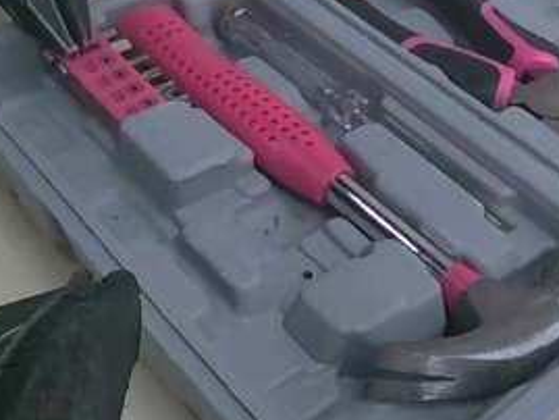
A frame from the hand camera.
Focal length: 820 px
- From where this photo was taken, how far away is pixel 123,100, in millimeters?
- About 244 millimeters.
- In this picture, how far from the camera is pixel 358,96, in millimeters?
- About 257 millimeters.
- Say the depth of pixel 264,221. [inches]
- About 8.8 inches.
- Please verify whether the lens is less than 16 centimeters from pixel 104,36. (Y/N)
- N.
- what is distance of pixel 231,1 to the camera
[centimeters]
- About 28.9 centimeters.
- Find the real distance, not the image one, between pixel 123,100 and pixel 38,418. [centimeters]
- About 18.2 centimeters.
